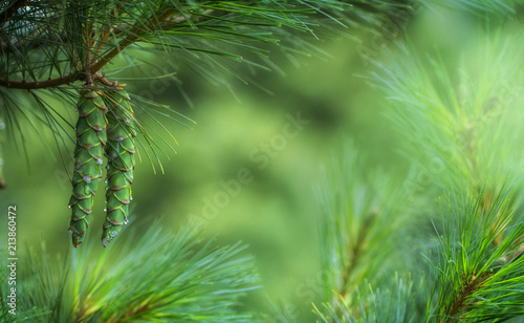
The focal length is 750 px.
The green pine cone seen at <86, 159> appears at a camera distance of 61 centimeters.
Along its longest axis, the green pine cone seen at <86, 159> measures 13 centimeters.
The green pine cone seen at <86, 159> is approximately 2 centimeters in width.
